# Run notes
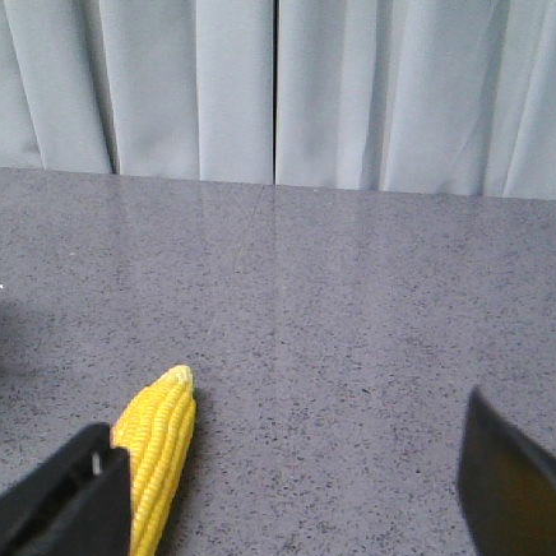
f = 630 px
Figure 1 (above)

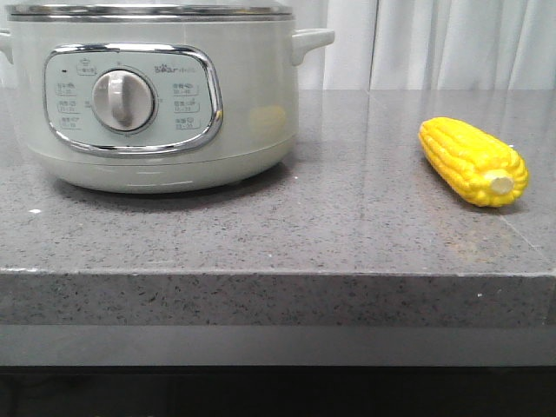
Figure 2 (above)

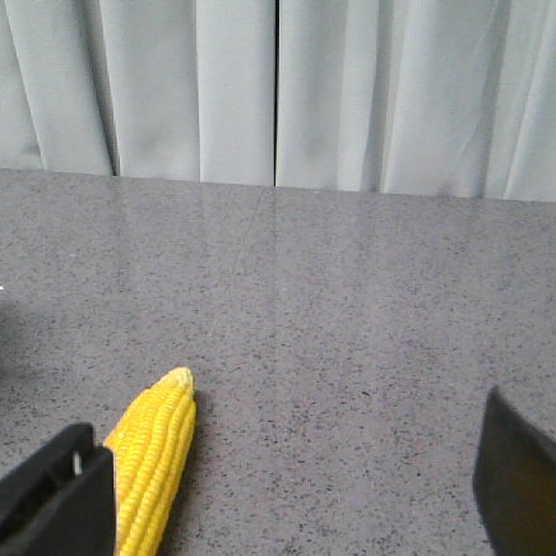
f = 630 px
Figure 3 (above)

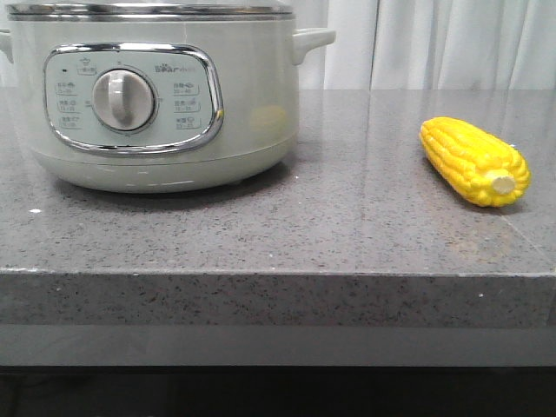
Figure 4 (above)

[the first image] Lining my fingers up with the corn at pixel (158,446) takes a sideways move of 6.9 centimetres to the left.
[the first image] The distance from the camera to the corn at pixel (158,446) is 33.5 centimetres.
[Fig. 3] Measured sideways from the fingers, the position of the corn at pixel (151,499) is 6.7 centimetres to the left.
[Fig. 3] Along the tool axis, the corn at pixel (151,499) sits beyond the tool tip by 15.7 centimetres.
